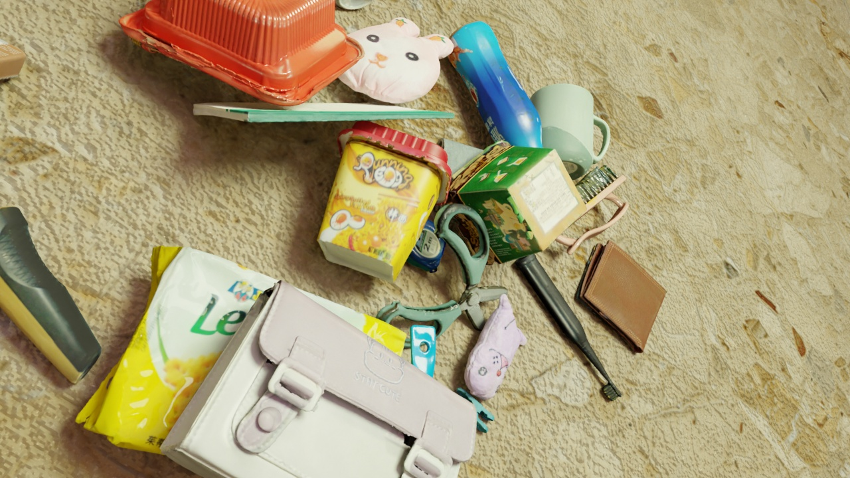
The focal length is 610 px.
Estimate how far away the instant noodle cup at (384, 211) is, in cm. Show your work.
Edge pixels: (406, 133), (361, 273)
True span across the line of sight ≈ 14.4 cm
Span in the image = √((406 - 361)² + (273 - 133)²) = 147 px
Depth = focal length · true span / span in the image = 610 · 14.4 / 147 = 59.8 cm
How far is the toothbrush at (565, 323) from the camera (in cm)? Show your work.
Edge pixels: (522, 257), (619, 397)
True span across the line of sight ≈ 20.8 cm
Span in the image = √((619 - 522)² + (397 - 257)²) = 170 px
Depth = focal length · true span / span in the image = 610 · 20.8 / 170 = 74.6 cm
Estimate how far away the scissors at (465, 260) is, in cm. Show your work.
Edge pixels: (459, 203), (389, 323)
True span across the line of sight ≈ 14.4 cm
Span in the image = √((459 - 389)² + (323 - 203)²) = 139 px
Depth = focal length · true span / span in the image = 610 · 14.4 / 139 = 63.2 cm
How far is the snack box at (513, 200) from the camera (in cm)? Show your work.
Edge pixels: (459, 200), (584, 201)
True span across the line of sight ≈ 13.6 cm
Span in the image = √((584 - 459)² + (201 - 200)²) = 125 px
Depth = focal length · true span / span in the image = 610 · 13.6 / 125 = 66.4 cm
